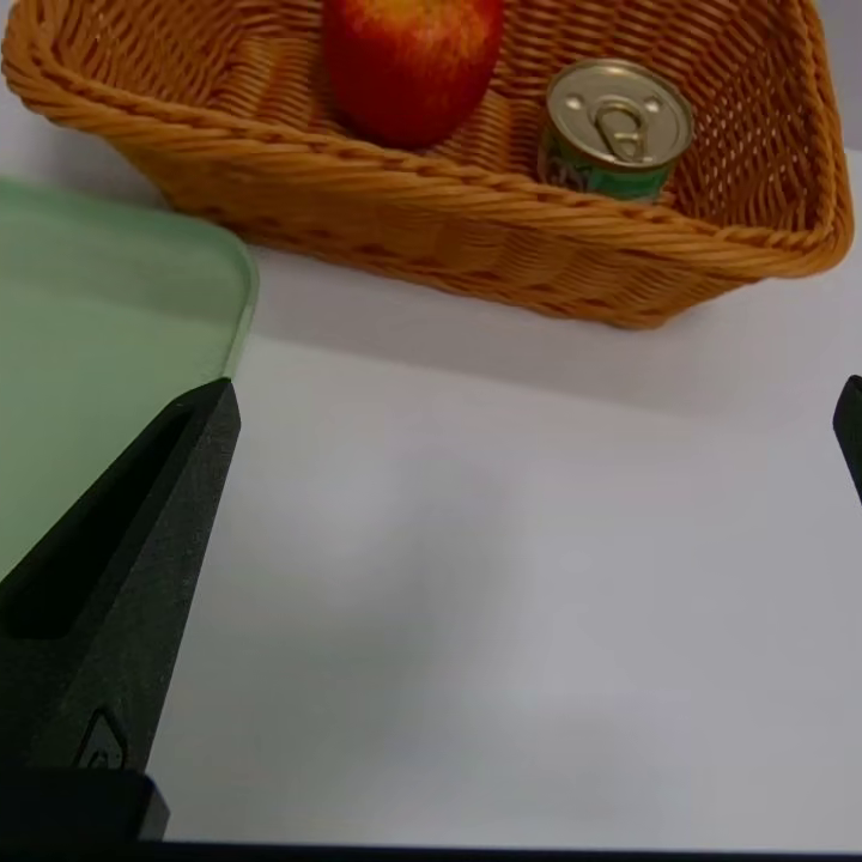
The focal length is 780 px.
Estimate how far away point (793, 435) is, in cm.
33.7
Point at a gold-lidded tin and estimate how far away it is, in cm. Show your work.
Location: (618, 133)
Endpoints: (546, 114), (688, 143)
Apparent size = sqrt((688 - 546)^2 + (143 - 114)^2) = 145 px
Physical size: about 6.3 cm
Depth = focal length * physical size / apparent size = 780 * 6.3 / 145 = 33.9 cm
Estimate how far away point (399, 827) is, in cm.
23.5
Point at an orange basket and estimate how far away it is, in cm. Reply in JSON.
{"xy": [181, 76], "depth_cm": 33.5}
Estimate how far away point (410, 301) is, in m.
0.33
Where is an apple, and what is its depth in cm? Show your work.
Location: (410, 49)
Endpoints: (328, 74), (491, 74)
Apparent size = 491 - 328 = 163 px
Physical size: about 6.9 cm
Depth = focal length * physical size / apparent size = 780 * 6.9 / 163 = 33.0 cm
